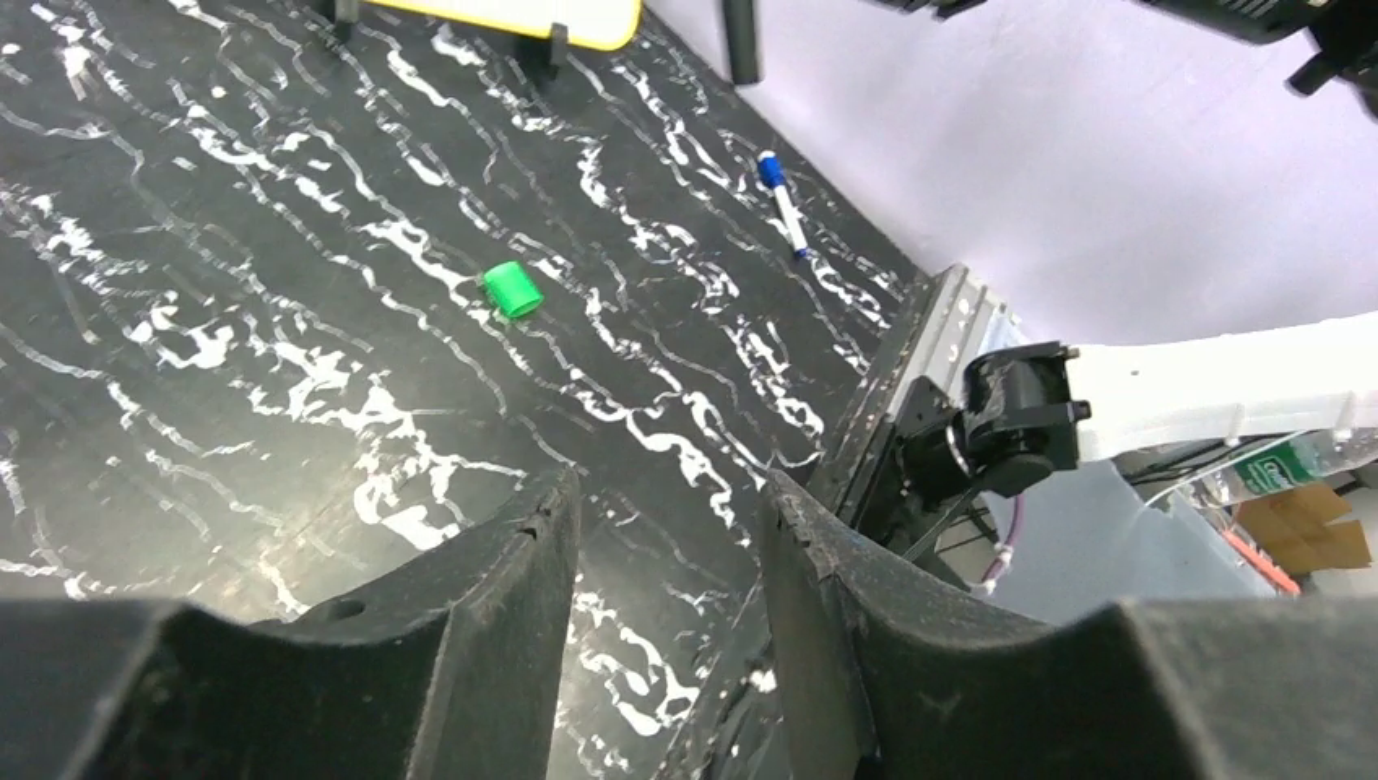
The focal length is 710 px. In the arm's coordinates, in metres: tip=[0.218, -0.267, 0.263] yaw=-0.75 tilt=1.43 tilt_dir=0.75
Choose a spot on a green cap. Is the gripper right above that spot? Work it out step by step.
Green cap: pixel (509, 285)
Spot straight below the gripper: (413, 663)
Gap right in the picture ~ 0.012 m
Gap up in the picture ~ 0.225 m
Picture right, in the arm's axes = (cos(yaw), sin(yaw)) = (cos(-0.75), sin(-0.75)) = (0.732, -0.682)
Picture up, in the arm's axes = (-sin(yaw), cos(yaw)) = (0.682, 0.732)
Move = gap right * picture right + gap up * picture up = 0.012 * (0.732, -0.682) + 0.225 * (0.682, 0.732) = (0.162, 0.157) m
Target = tip + move = (0.218, -0.267) + (0.162, 0.157) = (0.380, -0.110) m
Distance to move = sqrt(0.162**2 + 0.157**2) = 0.226 m
Lined up (within 0.02 m)? 0.226 >= 0.02, so no
